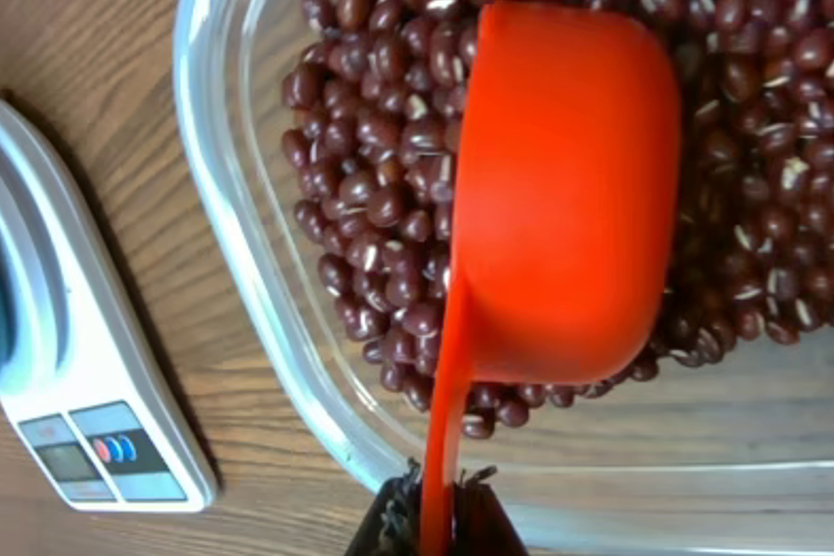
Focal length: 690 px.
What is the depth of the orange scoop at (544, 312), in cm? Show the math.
True size ~ 2.9 cm
Edges: (449, 302), (649, 324)
Size in the image = sqrt((649 - 449)**2 + (324 - 302)**2) = 201 px
Distance = focal length * true size / size in the image = 690 * 2.9 / 201 = 10.0 cm
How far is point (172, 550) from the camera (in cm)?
37.3
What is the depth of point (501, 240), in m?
0.09
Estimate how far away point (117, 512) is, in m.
0.40
